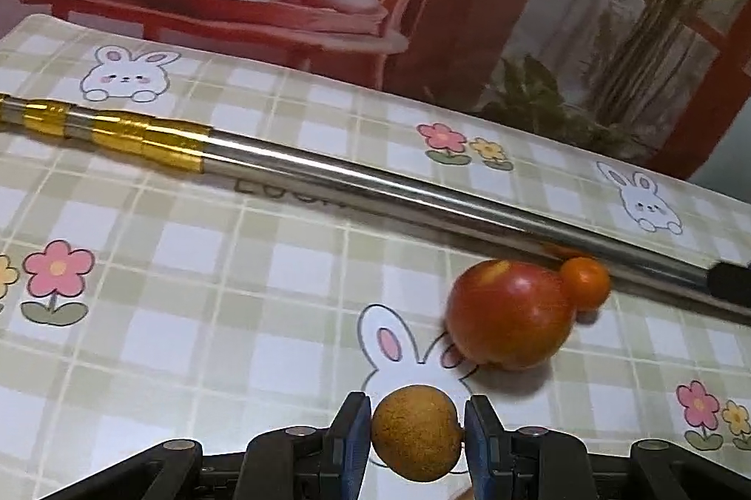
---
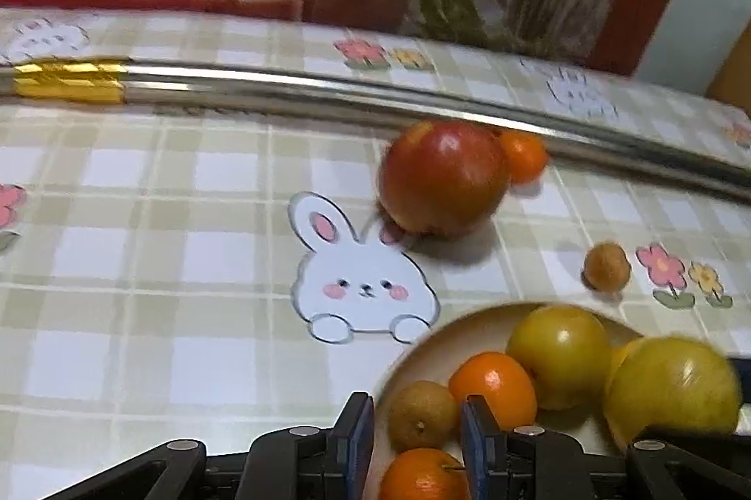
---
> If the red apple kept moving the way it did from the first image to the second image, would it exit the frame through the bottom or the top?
The top.
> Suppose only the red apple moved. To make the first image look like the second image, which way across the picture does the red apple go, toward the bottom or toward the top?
Toward the top.
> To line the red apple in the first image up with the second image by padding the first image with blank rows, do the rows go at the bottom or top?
Bottom.
